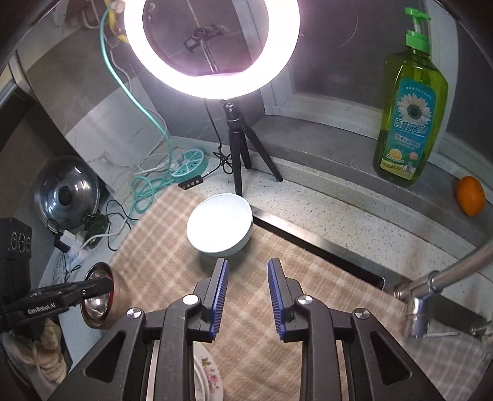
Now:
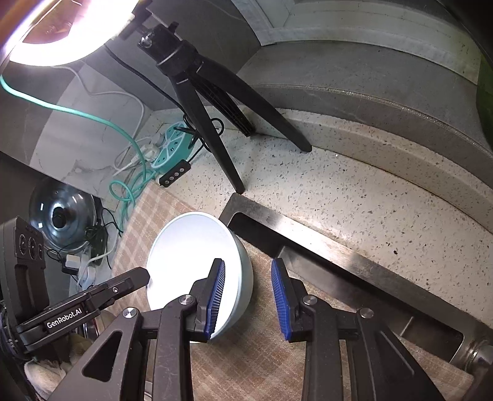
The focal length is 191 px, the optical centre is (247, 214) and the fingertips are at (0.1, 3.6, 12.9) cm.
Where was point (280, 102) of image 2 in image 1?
[270, 152]
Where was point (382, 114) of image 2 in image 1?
[319, 162]
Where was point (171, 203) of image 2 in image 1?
[193, 198]
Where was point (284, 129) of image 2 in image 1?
[271, 166]
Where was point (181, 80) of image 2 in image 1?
[236, 132]
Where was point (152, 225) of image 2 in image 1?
[173, 211]
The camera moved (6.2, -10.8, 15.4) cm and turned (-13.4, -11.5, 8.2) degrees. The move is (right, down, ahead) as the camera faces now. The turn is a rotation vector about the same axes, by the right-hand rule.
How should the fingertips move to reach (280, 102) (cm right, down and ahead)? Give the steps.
Same point in image 1: (270, 152)
Lens distortion: too large to triangulate
Estimated depth ≈ 18.7 cm
Right of the camera ≈ 3.8 cm
Down from the camera ≈ -12.7 cm
Offset = (right, down, depth) − fingertips = (3.8, -12.7, 18.7) − (0.1, 3.6, 12.9) = (3.7, -16.3, 5.8) cm
Between the fingers? no
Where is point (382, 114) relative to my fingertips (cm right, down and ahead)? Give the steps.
Same point in image 1: (319, 162)
Lens distortion: too large to triangulate
Estimated depth ≈ 11.5 cm
Right of the camera ≈ 11.5 cm
Down from the camera ≈ -8.5 cm
Offset = (right, down, depth) − fingertips = (11.5, -8.5, 11.5) − (0.1, 3.6, 12.9) = (11.4, -12.1, -1.4) cm
Between the fingers? no
